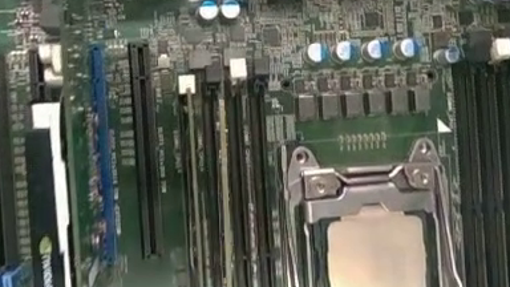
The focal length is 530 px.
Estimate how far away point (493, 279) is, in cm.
23.4
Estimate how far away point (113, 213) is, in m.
0.22
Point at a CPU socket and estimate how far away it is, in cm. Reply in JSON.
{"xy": [379, 281], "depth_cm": 22.6}
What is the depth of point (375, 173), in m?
0.23
